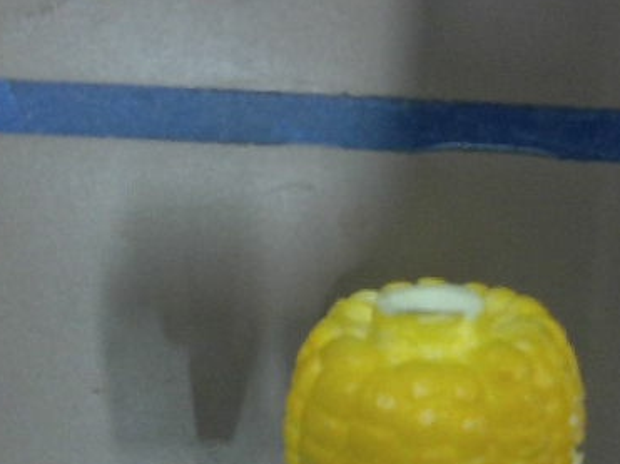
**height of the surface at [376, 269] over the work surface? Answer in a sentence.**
Measured up from the work surface, the surface at [376, 269] is at 0 millimetres.

